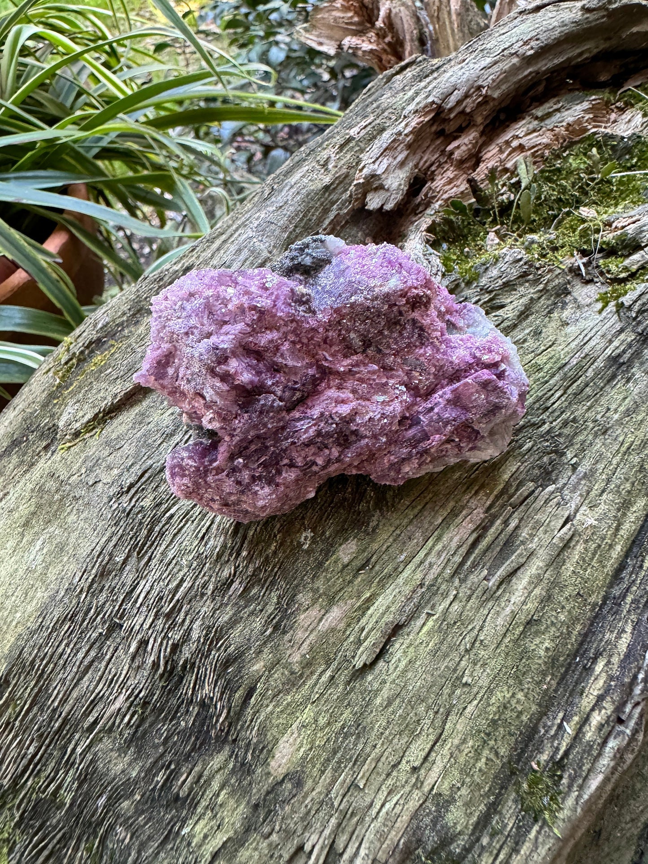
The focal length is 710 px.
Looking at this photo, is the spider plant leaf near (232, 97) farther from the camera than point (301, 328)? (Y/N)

Y

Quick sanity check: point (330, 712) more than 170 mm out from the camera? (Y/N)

Y

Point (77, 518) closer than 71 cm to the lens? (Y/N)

Y

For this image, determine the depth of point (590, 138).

363 mm

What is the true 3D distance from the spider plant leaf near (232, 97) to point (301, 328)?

248 mm

